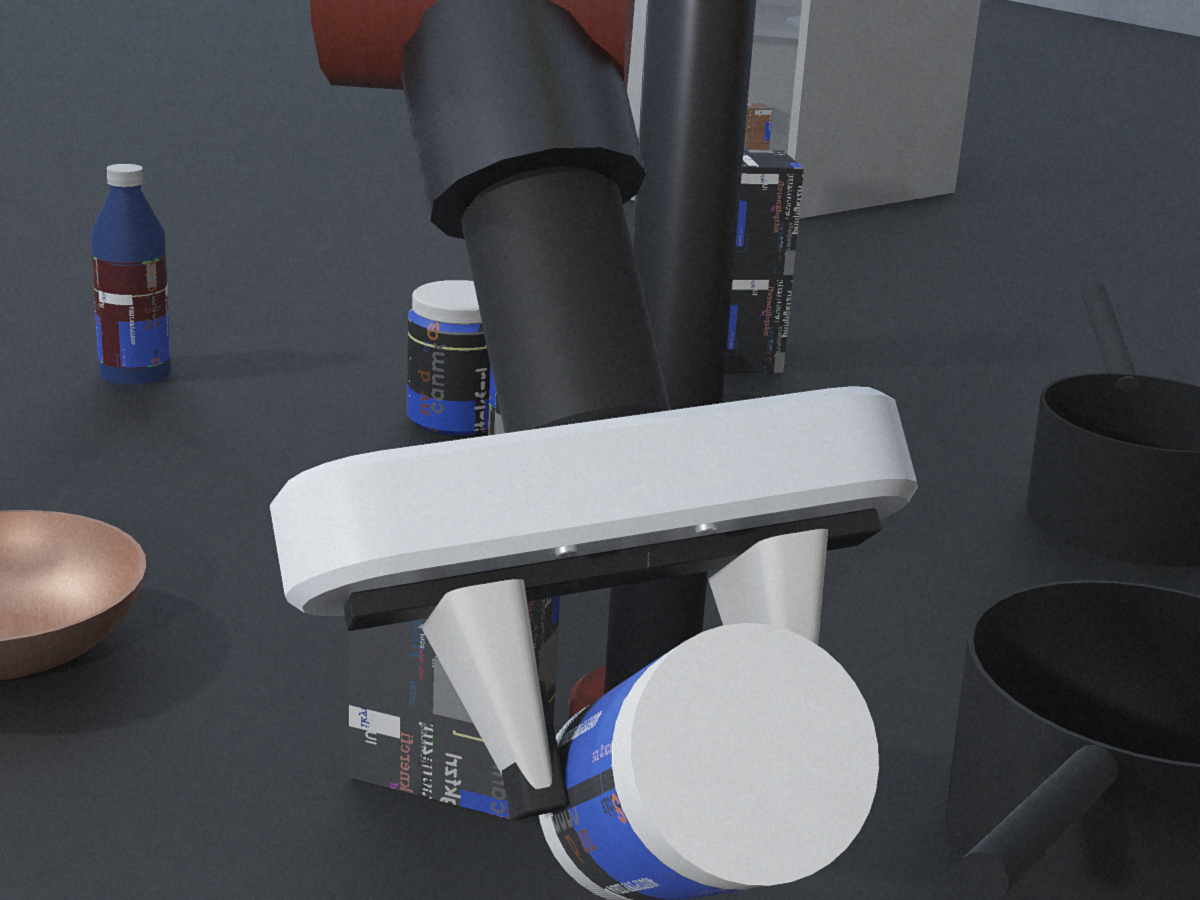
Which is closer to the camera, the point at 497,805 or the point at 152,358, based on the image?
the point at 497,805

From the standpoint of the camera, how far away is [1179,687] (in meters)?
1.015

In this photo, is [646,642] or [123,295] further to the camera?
[123,295]

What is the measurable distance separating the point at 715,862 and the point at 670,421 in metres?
0.110

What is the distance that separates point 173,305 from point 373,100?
1.102 metres

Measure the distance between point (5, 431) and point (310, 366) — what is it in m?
0.294

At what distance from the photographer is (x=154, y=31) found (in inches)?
128.29

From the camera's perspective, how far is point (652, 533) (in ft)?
1.290

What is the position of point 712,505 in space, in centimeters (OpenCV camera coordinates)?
(2.6, 1.3, 39.3)

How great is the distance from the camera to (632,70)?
86.28 inches

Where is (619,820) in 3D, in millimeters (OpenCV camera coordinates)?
(4, 75, 347)

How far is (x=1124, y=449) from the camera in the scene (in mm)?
1273

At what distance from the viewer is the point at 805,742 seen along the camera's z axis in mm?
340

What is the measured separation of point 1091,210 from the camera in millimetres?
2340

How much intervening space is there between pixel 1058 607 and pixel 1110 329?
54.3cm

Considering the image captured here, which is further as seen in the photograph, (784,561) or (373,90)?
(373,90)

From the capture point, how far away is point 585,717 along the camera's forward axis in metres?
0.389
